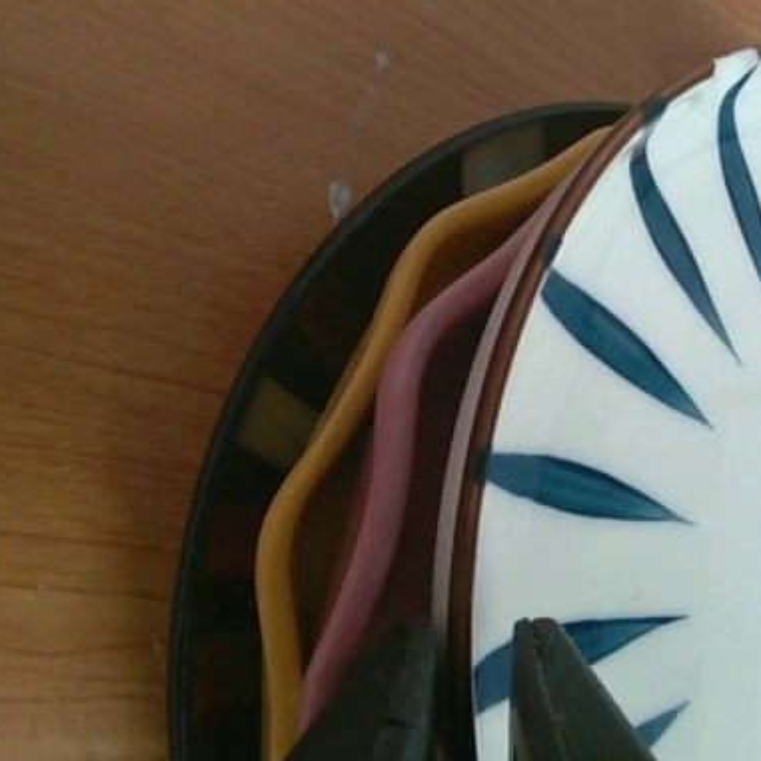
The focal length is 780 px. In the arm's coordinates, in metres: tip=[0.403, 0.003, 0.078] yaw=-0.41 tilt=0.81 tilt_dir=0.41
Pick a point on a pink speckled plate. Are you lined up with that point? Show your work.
Pink speckled plate: pixel (396, 500)
Where the gripper would land if it went straight down: (268, 598)
Offset right in the image ≈ -0.002 m
Offset up in the image ≈ 0.020 m
Image right, in the arm's axes = (cos(yaw), sin(yaw)) = (cos(-0.41), sin(-0.41)) = (0.917, -0.399)
Image up, in the arm's axes = (-sin(yaw), cos(yaw)) = (0.399, 0.917)
Move = offset right · image right + offset up · image up = -0.002 · (0.917, -0.399) + 0.020 · (0.399, 0.917) = (0.006, 0.019) m
Goal = tip + move = (0.403, 0.003) + (0.006, 0.019) = (0.409, 0.022) m
Distance to move = √(0.006² + 0.019²) = 0.01992 m
Lined up (within 0.02 m)? 0.01992 < 0.02, so yes
